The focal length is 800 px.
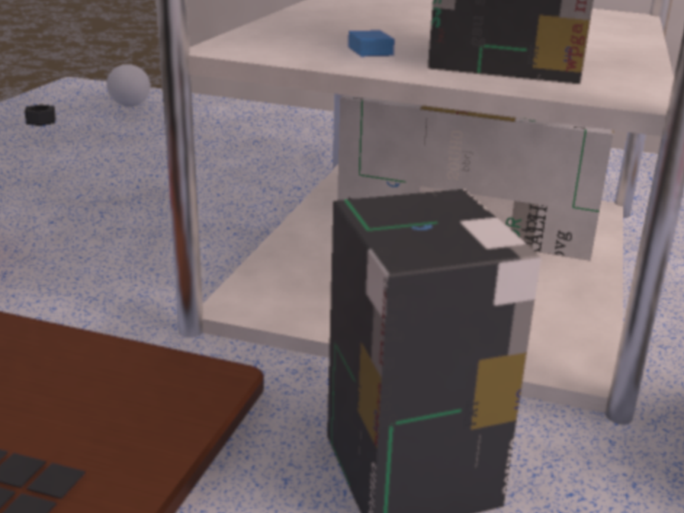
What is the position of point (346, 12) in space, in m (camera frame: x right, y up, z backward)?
(0.003, 0.159, -0.520)

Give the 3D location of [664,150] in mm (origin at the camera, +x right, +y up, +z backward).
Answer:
(141, 46, -339)

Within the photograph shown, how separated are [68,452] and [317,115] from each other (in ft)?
1.794

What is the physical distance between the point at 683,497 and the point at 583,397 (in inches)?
2.80

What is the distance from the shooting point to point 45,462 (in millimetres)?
357

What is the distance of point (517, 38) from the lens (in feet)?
1.231

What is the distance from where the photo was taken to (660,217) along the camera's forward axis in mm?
350

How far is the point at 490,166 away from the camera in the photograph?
536mm

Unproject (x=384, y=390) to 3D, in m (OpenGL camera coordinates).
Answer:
(0.016, -0.050, -0.300)

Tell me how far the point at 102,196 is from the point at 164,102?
10.07 inches

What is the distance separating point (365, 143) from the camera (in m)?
0.559

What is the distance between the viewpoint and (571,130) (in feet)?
1.667

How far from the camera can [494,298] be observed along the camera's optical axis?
0.296 metres

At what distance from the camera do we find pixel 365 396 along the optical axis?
1.051ft

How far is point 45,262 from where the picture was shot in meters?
0.543
